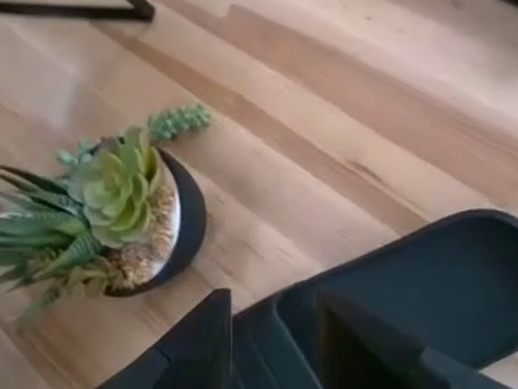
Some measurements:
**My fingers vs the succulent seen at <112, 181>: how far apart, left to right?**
About 0.083 m to the left.

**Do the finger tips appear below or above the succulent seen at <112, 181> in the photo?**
The finger tips appear below the succulent seen at <112, 181> in the photo.

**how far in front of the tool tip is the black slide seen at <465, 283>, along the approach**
Roughly 0.116 m ahead of the tips.

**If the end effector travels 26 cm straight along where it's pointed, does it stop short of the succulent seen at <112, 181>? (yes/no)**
No

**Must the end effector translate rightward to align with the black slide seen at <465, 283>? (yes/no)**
Yes

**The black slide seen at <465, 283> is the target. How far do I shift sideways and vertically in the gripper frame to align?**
It's 0.109 m to the right and 0.053 m down in the gripper's frame.

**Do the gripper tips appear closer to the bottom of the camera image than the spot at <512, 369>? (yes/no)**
No.

